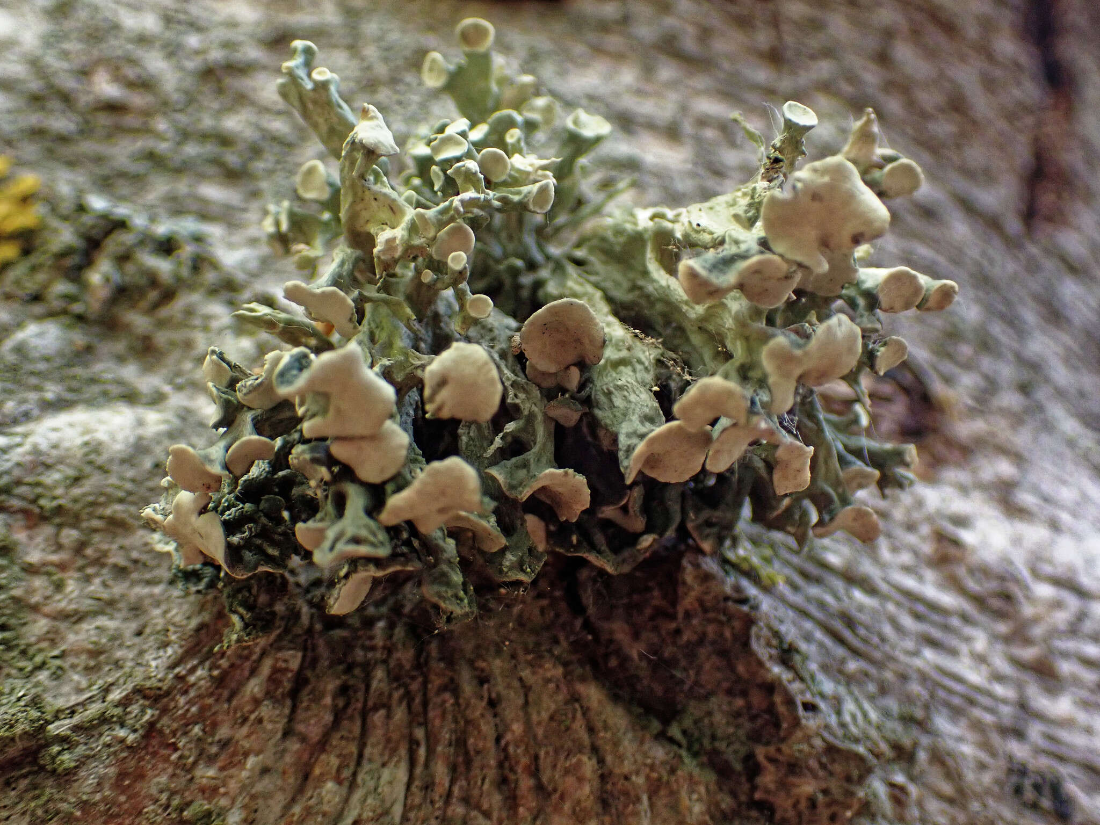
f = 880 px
Taking depth into account, the point at <673, 557> and the pale lichen crust at <540, 354> are 0.6 in apart.
The depth of the pale lichen crust at <540, 354> is 1.7 in.
In the real scene, the point at <89, 561> and the point at <168, 629> are separated by 0.2 in, point to point.
The camera is separated from the point at <673, 557> by 2.0 in.
The camera is separated from the point at <117, 627> by 1.8 in.
